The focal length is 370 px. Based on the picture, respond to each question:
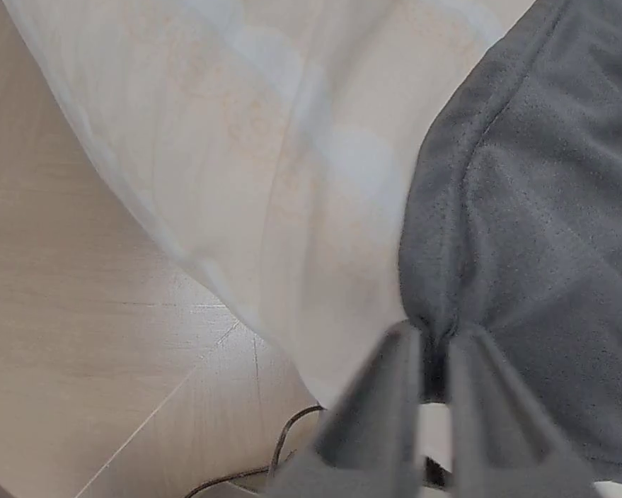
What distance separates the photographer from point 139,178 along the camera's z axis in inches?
5.13

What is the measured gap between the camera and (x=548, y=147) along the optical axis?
0.106m

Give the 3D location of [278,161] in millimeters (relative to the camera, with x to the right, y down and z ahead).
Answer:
(-10, -25, 109)

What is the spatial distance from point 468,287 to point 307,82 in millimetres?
79

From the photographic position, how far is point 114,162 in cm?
13.7

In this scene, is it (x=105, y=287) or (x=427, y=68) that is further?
(x=105, y=287)

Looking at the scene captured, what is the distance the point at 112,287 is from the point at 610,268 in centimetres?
55.3

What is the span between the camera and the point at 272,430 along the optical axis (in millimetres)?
509

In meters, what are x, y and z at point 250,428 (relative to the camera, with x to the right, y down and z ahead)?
(-0.088, 0.238, 0.507)

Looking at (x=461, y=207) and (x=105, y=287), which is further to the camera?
(x=105, y=287)

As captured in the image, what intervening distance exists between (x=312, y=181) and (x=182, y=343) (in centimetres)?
46.2

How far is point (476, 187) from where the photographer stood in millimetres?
102

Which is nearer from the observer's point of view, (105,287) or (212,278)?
(212,278)

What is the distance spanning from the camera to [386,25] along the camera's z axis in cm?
11.0

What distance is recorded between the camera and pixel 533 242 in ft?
0.327

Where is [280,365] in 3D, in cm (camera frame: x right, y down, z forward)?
(-4.4, 15.6, 52.4)

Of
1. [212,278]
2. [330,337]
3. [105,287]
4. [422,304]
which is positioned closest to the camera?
[422,304]

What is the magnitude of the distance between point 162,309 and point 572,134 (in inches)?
20.29

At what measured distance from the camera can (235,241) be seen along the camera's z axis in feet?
0.391

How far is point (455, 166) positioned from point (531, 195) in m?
0.028

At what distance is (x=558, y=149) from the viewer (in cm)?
10.6

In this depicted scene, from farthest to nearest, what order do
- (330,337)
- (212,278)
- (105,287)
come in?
1. (105,287)
2. (212,278)
3. (330,337)

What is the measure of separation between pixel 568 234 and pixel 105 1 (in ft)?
0.593
